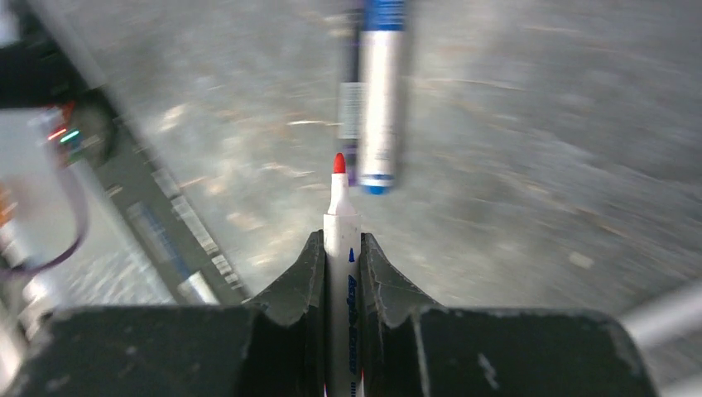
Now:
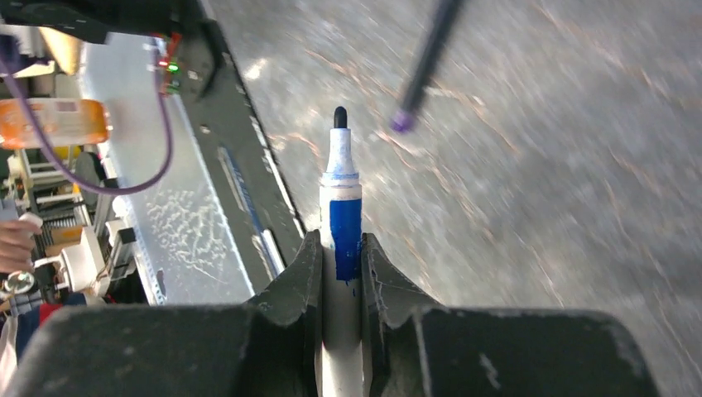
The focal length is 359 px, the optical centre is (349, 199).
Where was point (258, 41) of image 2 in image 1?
[150, 100]
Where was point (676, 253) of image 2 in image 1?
[488, 212]
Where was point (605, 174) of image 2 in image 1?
[432, 164]
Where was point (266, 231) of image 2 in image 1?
[194, 274]
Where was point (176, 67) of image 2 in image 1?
[77, 132]
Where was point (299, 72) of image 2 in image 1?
[191, 123]
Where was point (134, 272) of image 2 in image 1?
hidden
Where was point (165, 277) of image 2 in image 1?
hidden
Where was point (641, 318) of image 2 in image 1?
[482, 266]
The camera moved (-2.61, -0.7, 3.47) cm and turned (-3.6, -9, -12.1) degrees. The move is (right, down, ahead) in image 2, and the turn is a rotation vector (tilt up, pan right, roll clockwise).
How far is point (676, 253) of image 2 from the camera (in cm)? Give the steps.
Match in image 1: (488, 212)
Lens distortion: small
Corrected for the turn = (488, 212) rotated by (3.6, 9, 12.1) degrees = (553, 227)
Parallax in x = 553 − 676 = -123 px
Pixels from centre = 553 − 349 = 204 px
Depth = (focal length × move right − pixels from centre × move ahead) / parallax = (359 × (-2.61) − 204 × 3.47) / (-123) = (-936.99 − 707.88) / (-123) = -1644.87 / (-123) = 13.4 cm
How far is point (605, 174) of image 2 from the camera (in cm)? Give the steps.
Match in image 1: (432, 164)
Lens distortion: small
Corrected for the turn = (432, 164) rotated by (3.6, 9, 12.1) degrees = (503, 164)
Parallax in x = 503 − 605 = -102 px
Pixels from centre = 503 − 349 = 154 px
Depth = (focal length × move right − pixels from centre × move ahead) / parallax = (359 × (-2.61) − 154 × 3.47) / (-102) = (-936.99 − 534.38) / (-102) = -1471.37 / (-102) = 14.4 cm
